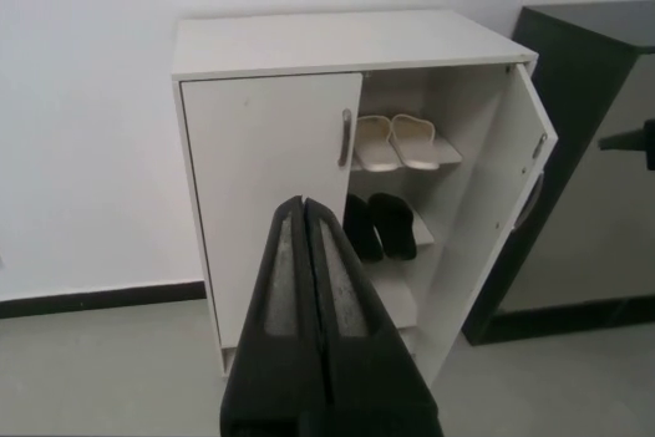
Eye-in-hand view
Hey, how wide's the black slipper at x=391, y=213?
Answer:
I'd estimate 9cm.
